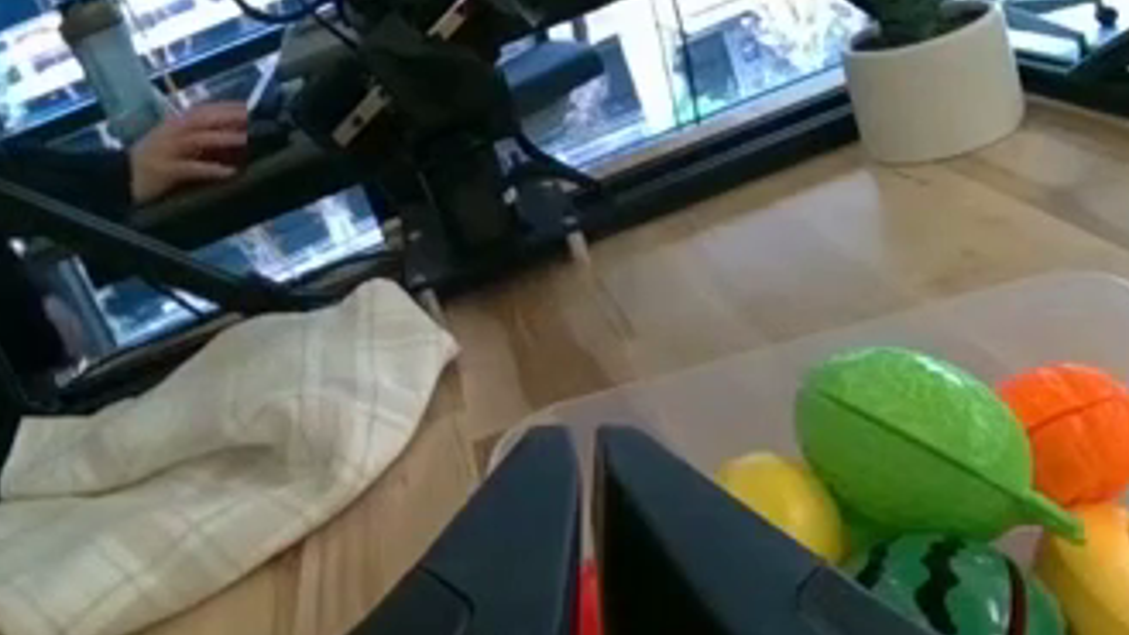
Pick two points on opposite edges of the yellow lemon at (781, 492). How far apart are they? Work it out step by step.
Real span ~ 3.4 cm
Edge pixels: (733, 460), (842, 532)
Apparent span = sqrt((842 - 733)**2 + (532 - 460)**2) = 131 px
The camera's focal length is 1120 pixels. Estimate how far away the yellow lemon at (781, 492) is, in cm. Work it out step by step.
Depth = focal length * real span / apparent span = 1120 * 3.4 / 131 = 29.1 cm
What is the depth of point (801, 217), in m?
0.699
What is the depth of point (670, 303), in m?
0.649
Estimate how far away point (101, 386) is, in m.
0.829
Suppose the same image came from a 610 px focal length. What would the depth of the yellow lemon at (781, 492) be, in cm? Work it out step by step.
Depth = focal length * real span / apparent span = 610 * 3.4 / 131 = 15.8 cm
